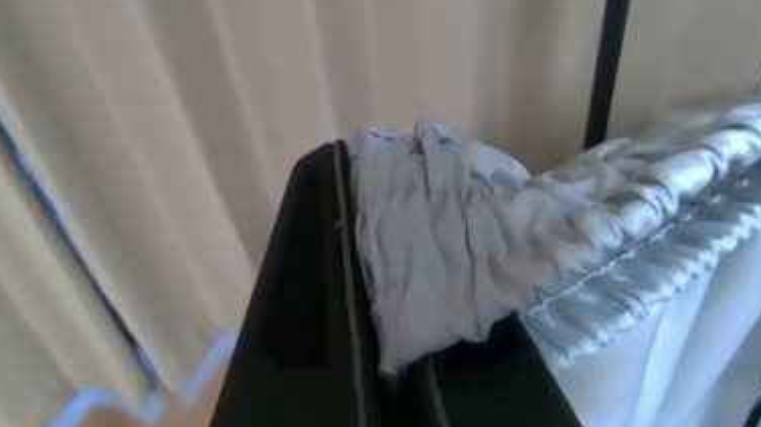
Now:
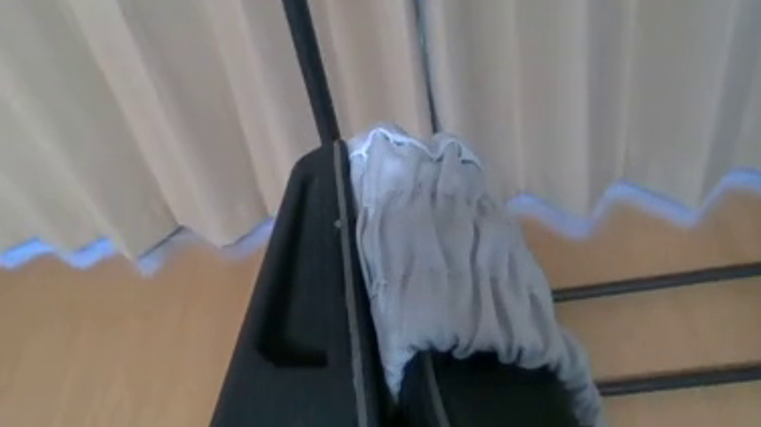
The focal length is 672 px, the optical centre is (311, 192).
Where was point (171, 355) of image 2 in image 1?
out of view
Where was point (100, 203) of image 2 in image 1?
out of view
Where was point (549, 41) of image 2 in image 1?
[197, 216]
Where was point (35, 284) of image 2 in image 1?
out of view
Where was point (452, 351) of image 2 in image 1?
on the gripper
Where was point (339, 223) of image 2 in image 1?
on the gripper
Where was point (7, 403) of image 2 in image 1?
out of view
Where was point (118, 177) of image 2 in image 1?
out of view
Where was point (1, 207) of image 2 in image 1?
out of view
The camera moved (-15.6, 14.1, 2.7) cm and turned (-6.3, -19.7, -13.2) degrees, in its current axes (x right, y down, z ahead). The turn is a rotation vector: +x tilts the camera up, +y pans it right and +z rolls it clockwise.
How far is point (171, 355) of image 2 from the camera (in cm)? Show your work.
In image 1: out of view, so can't triangulate
Estimated depth: about 118.6 cm
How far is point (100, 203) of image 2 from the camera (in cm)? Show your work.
In image 1: out of view, so can't triangulate
Estimated depth: about 123.9 cm
